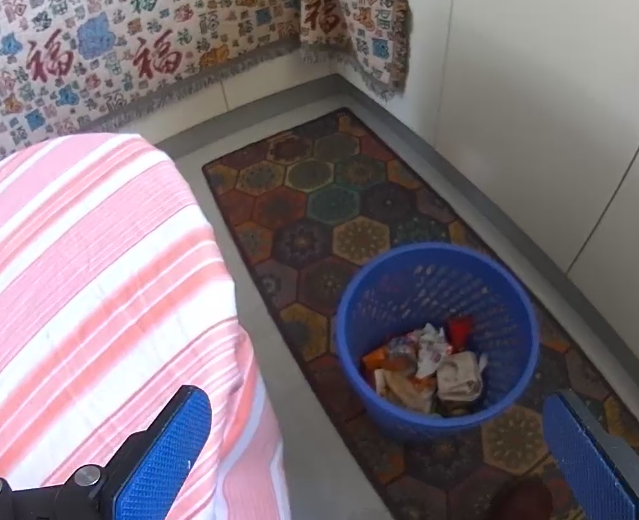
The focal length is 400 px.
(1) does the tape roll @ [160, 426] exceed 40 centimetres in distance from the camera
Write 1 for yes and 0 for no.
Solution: I don't see the tape roll anywhere in the frame.
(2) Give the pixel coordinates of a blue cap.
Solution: This photo doesn't show any blue cap.
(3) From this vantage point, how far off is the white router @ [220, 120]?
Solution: I don't see a white router.
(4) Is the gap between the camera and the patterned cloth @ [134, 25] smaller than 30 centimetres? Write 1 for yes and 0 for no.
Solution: 0
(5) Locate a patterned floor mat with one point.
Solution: [351, 212]
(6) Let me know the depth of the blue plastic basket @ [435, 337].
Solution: Roughly 57.0 centimetres from the viewpoint.
